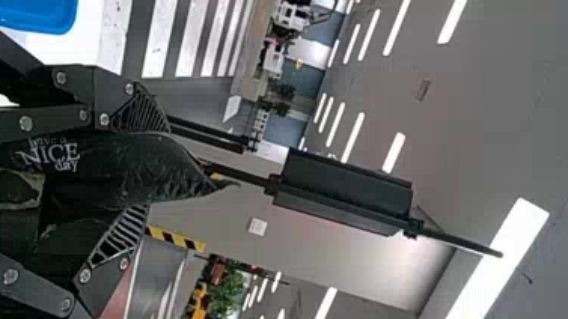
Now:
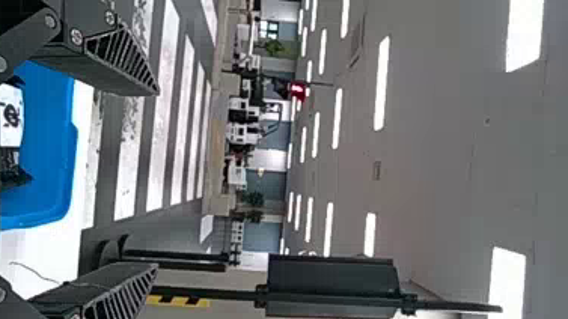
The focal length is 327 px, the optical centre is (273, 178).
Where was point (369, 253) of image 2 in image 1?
[388, 172]
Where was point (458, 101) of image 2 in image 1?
[555, 27]
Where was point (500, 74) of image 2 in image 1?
out of view
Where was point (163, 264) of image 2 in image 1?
[185, 132]
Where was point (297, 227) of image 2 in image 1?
[321, 130]
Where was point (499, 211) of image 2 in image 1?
[542, 163]
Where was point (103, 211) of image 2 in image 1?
[131, 63]
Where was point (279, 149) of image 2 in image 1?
[324, 43]
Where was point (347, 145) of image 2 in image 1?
[400, 54]
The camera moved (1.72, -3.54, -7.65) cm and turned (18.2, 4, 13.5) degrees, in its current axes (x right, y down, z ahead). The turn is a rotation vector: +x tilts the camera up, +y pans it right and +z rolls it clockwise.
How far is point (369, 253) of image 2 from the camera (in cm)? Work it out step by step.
Same point in image 1: (388, 172)
Lens distortion: small
Corrected for the turn = (388, 172) rotated by (-18.2, -4, -13.5) degrees = (374, 252)
Shift in x = 374 − 369 = 5 px, too small to triangulate
Estimated depth ≈ 440.8 cm
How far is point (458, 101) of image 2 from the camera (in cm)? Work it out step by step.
Same point in image 1: (555, 27)
Lens distortion: small
Corrected for the turn = (555, 27) rotated by (-18.2, -4, -13.5) degrees = (466, 95)
Shift in x = 466 − 458 = 8 px, too small to triangulate
Estimated depth ≈ 270.2 cm
